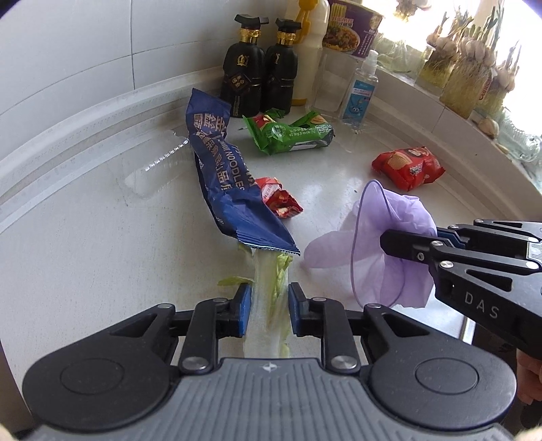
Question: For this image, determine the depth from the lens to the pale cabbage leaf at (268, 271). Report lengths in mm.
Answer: 135

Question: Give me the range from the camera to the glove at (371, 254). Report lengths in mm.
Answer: 162

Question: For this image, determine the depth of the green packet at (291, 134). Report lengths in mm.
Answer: 256

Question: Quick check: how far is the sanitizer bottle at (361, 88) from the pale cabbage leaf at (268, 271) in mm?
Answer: 311

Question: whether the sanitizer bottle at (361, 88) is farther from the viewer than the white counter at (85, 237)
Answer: yes

